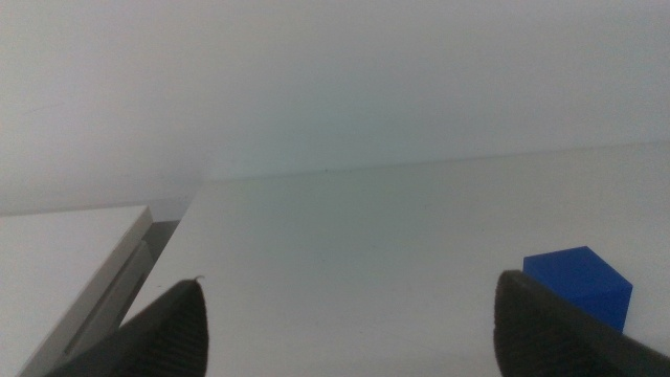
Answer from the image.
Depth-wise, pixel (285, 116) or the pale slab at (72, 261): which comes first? the pale slab at (72, 261)
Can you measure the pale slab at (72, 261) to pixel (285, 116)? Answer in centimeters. 29.4 cm
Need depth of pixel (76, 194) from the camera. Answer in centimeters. 66.5 cm
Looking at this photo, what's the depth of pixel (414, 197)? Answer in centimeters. 55.8 cm
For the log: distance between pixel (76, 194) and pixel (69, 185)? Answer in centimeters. 1.5 cm
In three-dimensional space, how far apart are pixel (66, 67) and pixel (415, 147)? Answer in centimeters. 44.9 cm
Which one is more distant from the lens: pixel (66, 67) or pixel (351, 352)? pixel (66, 67)
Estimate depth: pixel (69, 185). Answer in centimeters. 65.9 cm
